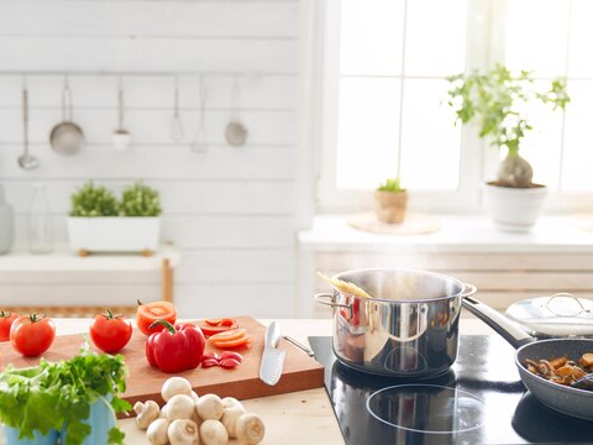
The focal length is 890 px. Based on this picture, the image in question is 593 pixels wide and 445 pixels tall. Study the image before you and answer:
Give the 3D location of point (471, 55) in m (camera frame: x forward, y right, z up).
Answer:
(3.53, 0.69, 0.66)

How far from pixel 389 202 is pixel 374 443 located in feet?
6.60

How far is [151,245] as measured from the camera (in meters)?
3.12

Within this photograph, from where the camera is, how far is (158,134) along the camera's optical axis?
3.25 m

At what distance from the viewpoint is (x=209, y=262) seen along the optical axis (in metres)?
3.36

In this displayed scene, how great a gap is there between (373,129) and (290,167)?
0.45 meters

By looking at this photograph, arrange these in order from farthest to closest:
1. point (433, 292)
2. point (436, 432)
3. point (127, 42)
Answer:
1. point (127, 42)
2. point (433, 292)
3. point (436, 432)

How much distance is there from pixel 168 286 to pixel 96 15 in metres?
1.00

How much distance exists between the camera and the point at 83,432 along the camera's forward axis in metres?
1.23

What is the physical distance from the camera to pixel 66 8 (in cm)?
315

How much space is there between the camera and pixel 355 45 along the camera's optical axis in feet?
11.4

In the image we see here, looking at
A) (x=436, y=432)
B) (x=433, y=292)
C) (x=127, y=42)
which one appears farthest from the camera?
(x=127, y=42)

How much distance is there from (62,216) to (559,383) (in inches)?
87.2

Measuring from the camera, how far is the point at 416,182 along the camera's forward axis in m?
3.64

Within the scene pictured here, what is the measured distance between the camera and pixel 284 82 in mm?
3256

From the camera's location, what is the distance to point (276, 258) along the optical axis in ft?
11.1

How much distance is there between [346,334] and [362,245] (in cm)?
151

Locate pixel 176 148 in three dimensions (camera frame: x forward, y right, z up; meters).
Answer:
(3.26, -0.44, 0.27)

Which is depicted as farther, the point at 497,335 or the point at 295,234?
the point at 295,234

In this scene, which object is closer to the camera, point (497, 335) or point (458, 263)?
point (497, 335)

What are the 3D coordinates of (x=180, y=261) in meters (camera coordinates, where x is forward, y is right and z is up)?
(3.34, -0.43, -0.15)

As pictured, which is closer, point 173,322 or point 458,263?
point 173,322

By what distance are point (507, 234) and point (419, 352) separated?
5.90 ft
